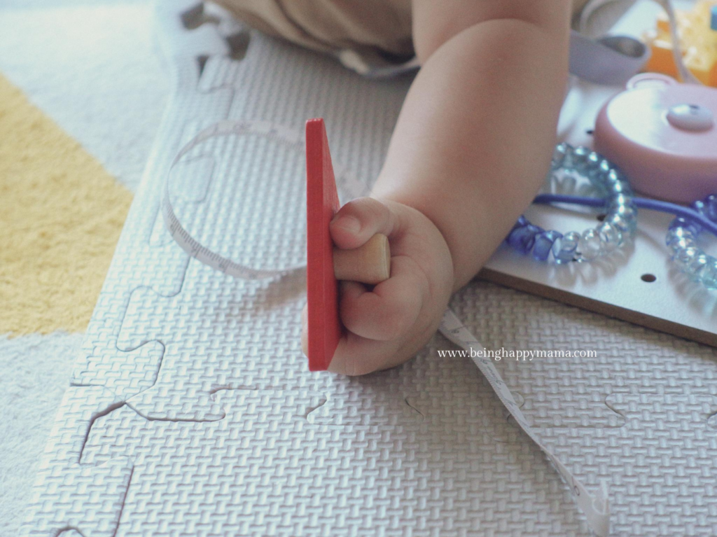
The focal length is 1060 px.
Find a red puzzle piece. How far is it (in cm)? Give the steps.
Position in the image: (321, 247)
Opposite edges: (319, 118), (321, 370)
Apparent size = √((321 − 319)² + (370 − 118)²) = 252 px
True size ≈ 7.2 cm
Distance = focal length × true size ÷ apparent size = 1060 × 7.2 ÷ 252 = 30.3 cm
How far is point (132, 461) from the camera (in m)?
0.335
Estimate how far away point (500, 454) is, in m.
0.336
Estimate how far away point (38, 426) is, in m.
0.378
